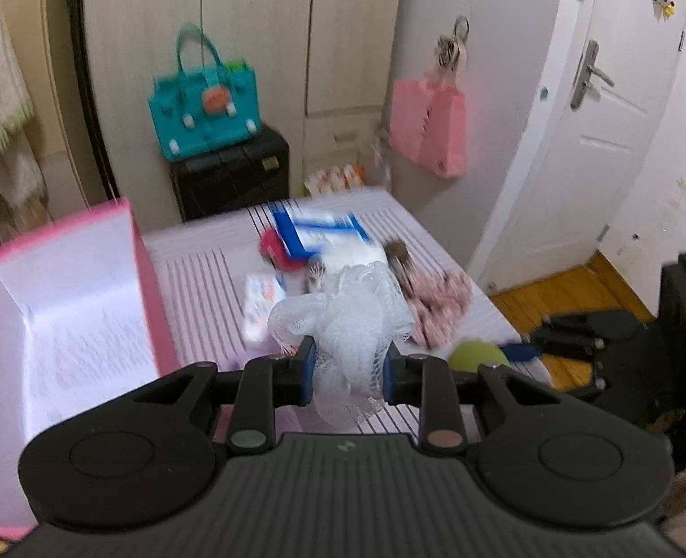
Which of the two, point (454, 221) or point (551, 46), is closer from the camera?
point (551, 46)

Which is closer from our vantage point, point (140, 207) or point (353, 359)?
point (353, 359)

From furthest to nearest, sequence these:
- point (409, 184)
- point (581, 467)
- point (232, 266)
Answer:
point (409, 184)
point (232, 266)
point (581, 467)

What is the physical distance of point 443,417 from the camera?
2.76 inches

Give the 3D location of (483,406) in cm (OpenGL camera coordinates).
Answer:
(4.0, -3.6, -8.4)

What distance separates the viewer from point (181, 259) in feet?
1.271

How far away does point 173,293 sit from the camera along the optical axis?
1.146 feet

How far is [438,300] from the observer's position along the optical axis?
1.057 ft

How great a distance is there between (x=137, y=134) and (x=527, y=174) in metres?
1.178

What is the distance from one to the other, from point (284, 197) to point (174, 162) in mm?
373

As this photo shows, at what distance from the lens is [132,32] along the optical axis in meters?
0.590

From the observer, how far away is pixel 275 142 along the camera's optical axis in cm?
90.4

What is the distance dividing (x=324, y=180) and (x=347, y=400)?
127.6 cm

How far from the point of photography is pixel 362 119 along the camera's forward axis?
122.6cm

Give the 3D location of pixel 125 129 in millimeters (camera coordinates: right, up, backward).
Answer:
(-667, 447, -787)

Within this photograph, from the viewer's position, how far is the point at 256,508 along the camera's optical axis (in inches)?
1.61

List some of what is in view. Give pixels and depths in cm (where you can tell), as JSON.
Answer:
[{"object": "pink bag", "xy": [431, 121], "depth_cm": 92.7}, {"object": "white mesh bath pouf", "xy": [341, 323]}, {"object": "open pink box", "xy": [67, 301], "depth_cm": 30.1}, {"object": "white door", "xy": [588, 144], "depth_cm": 80.6}]

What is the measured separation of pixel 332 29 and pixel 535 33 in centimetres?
65.6
